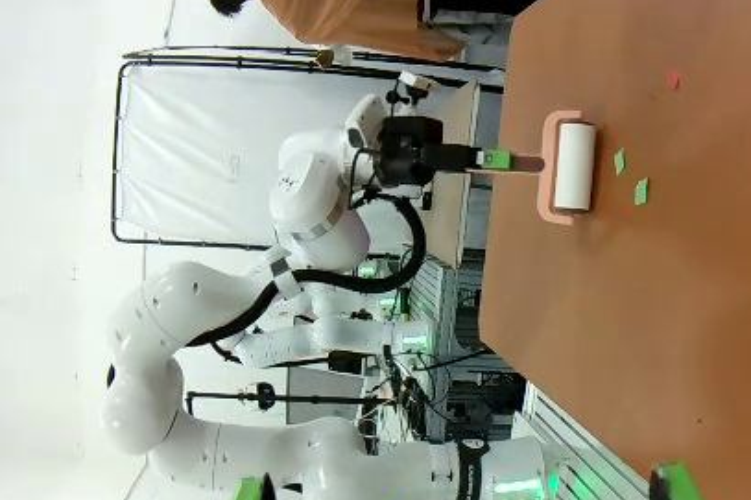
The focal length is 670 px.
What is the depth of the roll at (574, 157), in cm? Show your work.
Physical size: about 10.8 cm
Edge pixels: (571, 211), (577, 123)
Size in the image = sqrt((577 - 571)^2 + (211 - 123)^2) = 88 px
Distance = focal length * physical size / size in the image = 670 * 10.8 / 88 = 82.2 cm
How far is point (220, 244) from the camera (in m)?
3.051
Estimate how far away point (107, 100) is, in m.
2.804
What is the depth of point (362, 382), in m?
2.962
